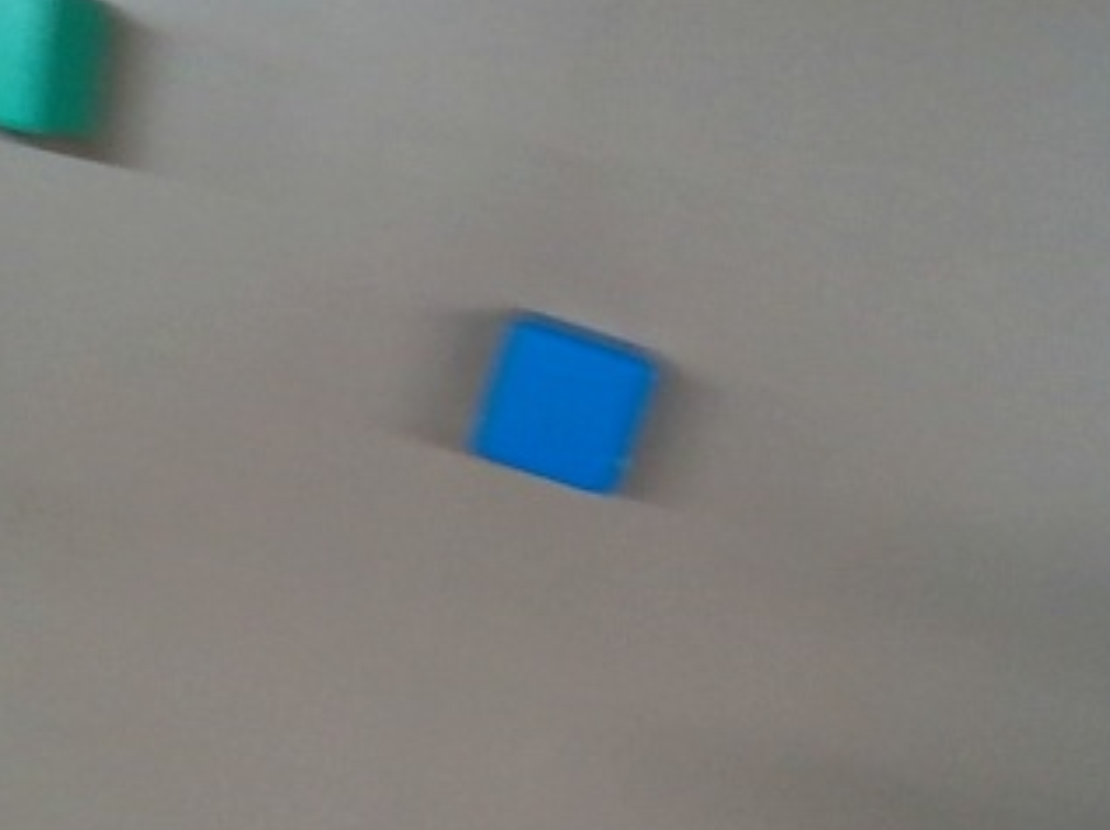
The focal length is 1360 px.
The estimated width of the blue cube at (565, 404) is 5.7 centimeters.
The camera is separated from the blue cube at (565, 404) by 46.7 centimeters.
